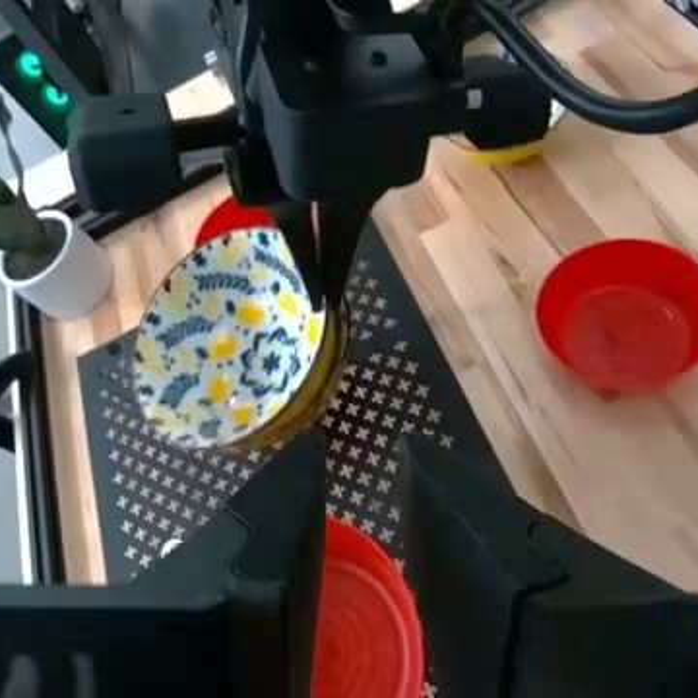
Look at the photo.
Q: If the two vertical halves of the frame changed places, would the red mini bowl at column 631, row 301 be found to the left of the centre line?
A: yes
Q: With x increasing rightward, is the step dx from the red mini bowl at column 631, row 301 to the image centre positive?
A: no
